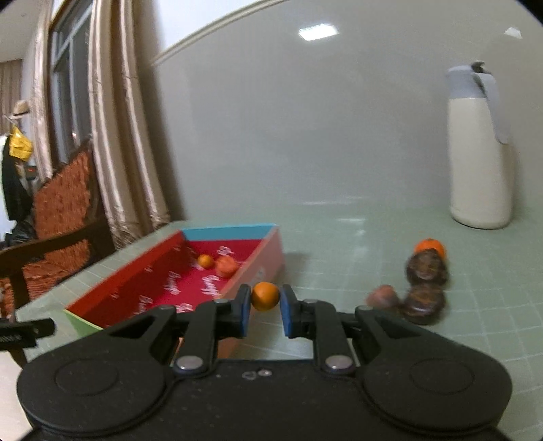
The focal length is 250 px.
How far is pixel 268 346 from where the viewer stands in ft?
0.656

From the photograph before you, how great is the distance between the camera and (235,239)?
0.358 m

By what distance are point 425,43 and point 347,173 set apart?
0.339 meters

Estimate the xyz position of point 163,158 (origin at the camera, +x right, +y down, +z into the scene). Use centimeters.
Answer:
(-32.7, -23.0, 73.5)

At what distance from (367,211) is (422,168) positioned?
0.147 metres

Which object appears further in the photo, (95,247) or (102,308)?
(95,247)

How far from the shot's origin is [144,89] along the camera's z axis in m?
0.681

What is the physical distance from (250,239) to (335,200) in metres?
0.263

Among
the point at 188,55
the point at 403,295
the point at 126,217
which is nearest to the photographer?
the point at 403,295

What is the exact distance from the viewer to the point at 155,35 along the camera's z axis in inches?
23.74

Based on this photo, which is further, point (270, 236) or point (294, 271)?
point (294, 271)

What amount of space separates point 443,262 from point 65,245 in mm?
893

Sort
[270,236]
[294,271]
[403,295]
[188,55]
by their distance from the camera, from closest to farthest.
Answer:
[403,295] → [270,236] → [294,271] → [188,55]

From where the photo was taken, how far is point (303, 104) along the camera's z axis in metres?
0.487

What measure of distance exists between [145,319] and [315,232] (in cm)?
38.3

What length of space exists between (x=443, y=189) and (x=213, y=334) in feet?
1.679

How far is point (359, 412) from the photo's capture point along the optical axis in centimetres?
3.9

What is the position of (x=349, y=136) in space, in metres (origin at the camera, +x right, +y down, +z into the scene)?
(0.170, -0.192, 0.467)

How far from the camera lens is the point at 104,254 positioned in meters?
0.755

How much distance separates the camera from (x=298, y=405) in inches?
1.69

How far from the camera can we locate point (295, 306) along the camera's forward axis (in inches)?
3.96

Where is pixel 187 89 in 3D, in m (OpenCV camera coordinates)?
(-0.220, -0.398, 0.607)

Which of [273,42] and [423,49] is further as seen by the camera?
[273,42]
